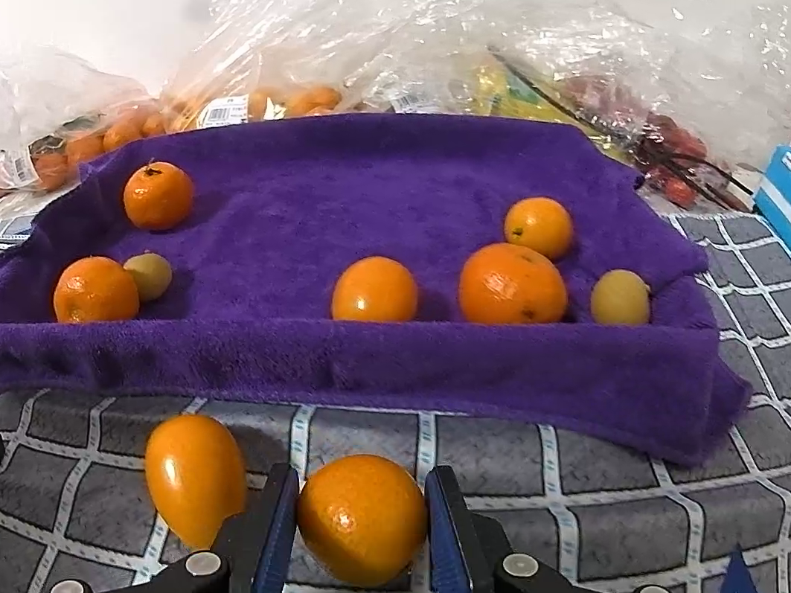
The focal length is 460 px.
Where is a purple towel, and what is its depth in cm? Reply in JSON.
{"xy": [428, 369], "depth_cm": 14.4}
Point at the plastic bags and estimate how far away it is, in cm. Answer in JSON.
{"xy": [501, 4], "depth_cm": 25.6}
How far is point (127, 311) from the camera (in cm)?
17.9
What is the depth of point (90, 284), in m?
0.168
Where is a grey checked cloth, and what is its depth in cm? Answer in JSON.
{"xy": [689, 525], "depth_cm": 10.5}
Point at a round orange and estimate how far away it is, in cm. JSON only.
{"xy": [362, 518], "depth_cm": 10.2}
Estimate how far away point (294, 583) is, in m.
0.122
